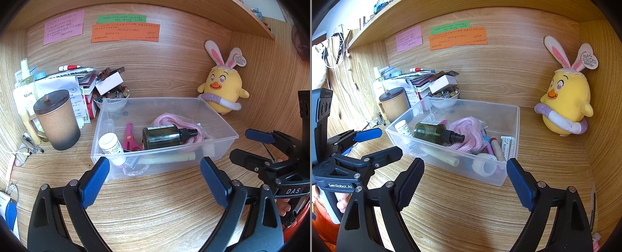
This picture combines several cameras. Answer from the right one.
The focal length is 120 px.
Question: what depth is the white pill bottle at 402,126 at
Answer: It's roughly 23.1 centimeters from the lens.

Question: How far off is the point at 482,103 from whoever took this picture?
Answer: Close to 27.3 centimeters.

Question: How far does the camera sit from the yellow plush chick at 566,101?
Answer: It's 18.7 centimeters away.

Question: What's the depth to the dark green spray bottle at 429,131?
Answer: About 20.2 centimeters.

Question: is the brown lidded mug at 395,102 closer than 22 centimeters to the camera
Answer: No

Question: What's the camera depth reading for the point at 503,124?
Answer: I'd say 28.3 centimeters.

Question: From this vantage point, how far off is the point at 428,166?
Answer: The depth is 23.2 centimeters.

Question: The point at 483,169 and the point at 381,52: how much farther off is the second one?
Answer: The point at 381,52 is 20.7 centimeters farther back.

